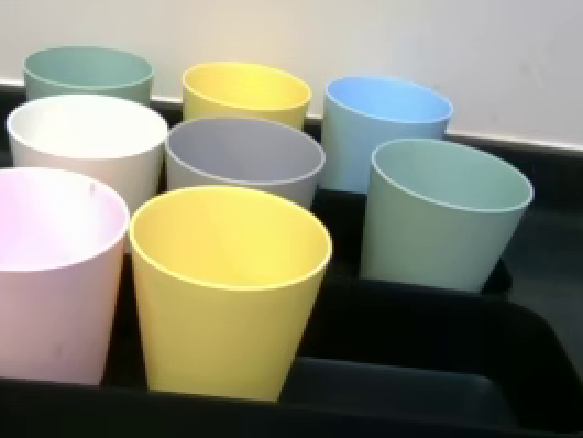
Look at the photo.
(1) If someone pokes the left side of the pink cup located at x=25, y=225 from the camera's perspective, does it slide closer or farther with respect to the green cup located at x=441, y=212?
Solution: closer
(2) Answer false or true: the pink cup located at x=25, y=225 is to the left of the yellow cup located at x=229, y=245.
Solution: true
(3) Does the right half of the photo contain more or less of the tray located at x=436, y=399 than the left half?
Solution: more
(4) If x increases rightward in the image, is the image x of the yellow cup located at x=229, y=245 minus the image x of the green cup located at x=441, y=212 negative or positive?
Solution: negative
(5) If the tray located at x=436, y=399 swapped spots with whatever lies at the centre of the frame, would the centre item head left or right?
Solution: right
